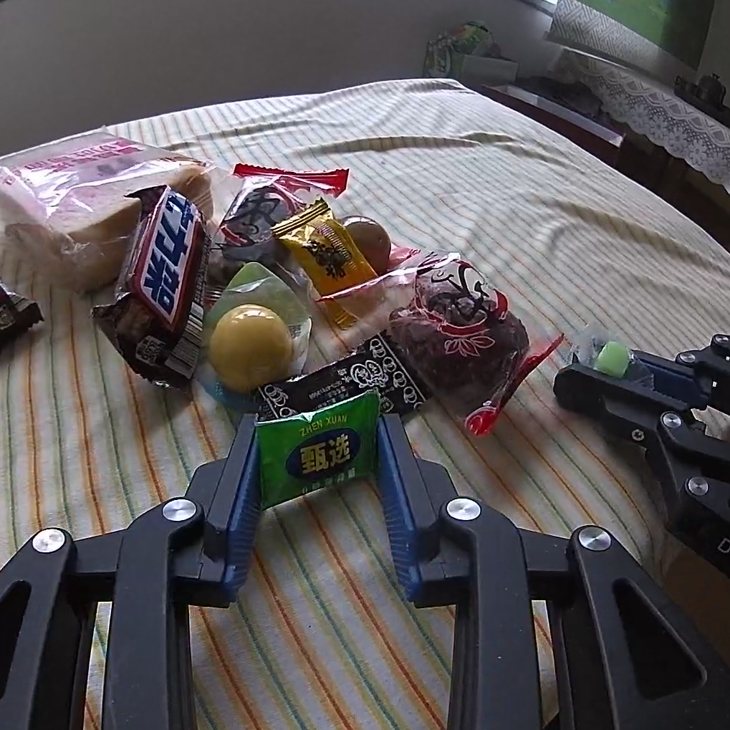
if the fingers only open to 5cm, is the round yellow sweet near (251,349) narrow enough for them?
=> Yes.
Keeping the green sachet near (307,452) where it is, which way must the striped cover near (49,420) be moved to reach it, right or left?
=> Right.
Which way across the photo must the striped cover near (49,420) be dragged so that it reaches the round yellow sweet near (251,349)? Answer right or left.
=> Right.
